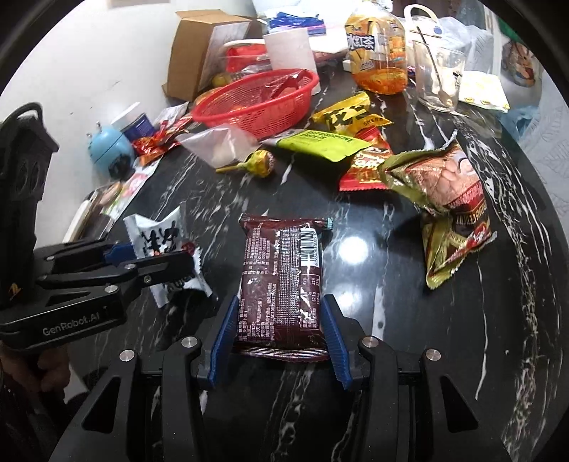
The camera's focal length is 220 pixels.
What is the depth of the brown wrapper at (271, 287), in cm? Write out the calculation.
Real size ≈ 4.4 cm
Endpoints: (240, 286), (320, 289)
Apparent size = √((320 − 240)² + (289 − 286)²) = 80 px
Distance = focal length × real size / apparent size = 220 × 4.4 / 80 = 12.1 cm
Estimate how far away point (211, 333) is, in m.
0.082
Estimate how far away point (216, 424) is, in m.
0.102
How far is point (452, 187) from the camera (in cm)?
9.5
